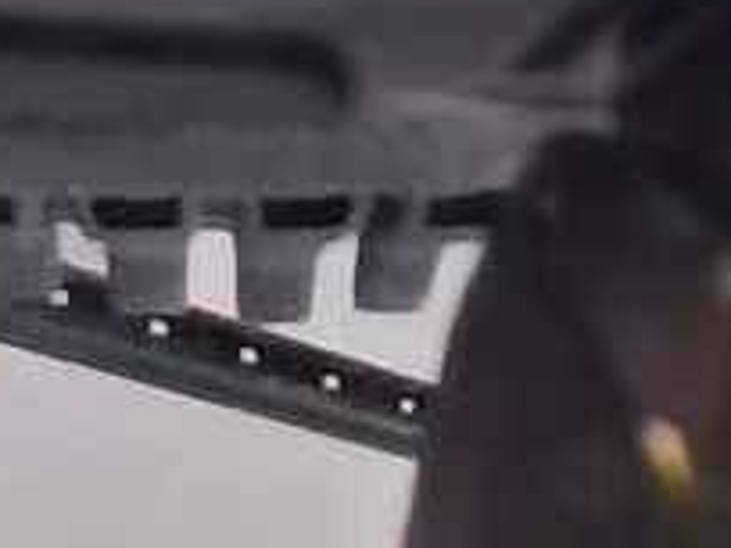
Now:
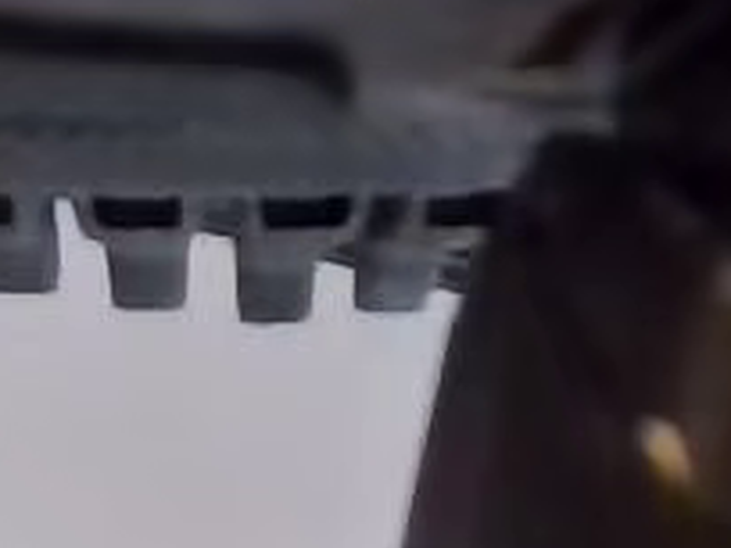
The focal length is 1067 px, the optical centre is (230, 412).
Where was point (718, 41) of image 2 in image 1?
on the gripper
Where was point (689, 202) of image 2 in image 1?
on the gripper
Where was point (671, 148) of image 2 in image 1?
on the gripper
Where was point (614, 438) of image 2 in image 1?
on the gripper
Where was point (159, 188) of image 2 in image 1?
on the gripper
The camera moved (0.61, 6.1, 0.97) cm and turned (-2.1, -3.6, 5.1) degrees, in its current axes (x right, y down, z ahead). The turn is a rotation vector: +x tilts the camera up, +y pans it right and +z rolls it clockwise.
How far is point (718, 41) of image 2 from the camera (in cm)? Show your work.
Match in image 1: it moves with the camera, so can't triangulate
Depth ≈ 4.9 cm
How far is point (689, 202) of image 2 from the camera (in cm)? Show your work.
Match in image 1: it moves with the camera, so can't triangulate
Depth ≈ 4.7 cm
